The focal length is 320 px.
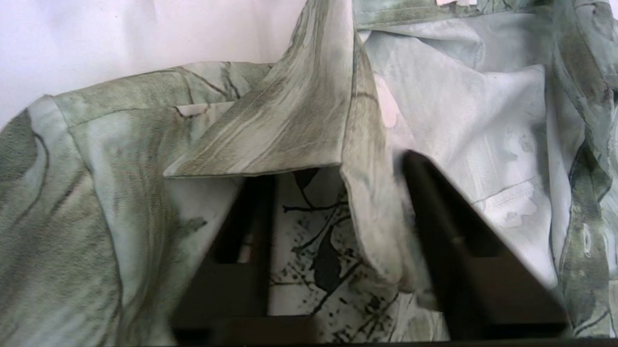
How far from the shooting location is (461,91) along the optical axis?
0.181 meters

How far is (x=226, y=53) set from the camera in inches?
5.58

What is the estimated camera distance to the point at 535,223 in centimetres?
18.9

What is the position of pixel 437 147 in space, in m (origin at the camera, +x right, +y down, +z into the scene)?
(0.067, -0.014, 0.167)

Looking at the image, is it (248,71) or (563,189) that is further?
(563,189)

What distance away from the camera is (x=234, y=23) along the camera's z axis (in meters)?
0.145

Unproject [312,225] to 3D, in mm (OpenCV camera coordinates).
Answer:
(2, 23, 143)

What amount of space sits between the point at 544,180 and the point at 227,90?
0.195m

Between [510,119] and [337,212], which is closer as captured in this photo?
[337,212]

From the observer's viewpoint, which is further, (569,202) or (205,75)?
(569,202)

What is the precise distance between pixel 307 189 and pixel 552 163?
0.161m

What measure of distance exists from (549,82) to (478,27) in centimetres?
5.8

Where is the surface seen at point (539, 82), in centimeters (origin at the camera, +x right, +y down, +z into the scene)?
(14.2, -5.6, 19.8)

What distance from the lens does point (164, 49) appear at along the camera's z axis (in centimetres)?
13.5

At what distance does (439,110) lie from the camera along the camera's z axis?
0.571 ft

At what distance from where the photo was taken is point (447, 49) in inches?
7.34

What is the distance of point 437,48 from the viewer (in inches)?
7.25

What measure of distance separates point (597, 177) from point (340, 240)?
17.6cm

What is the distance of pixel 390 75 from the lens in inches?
6.72

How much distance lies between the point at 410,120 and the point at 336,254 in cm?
7.9

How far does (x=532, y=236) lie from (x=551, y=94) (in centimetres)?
9.0
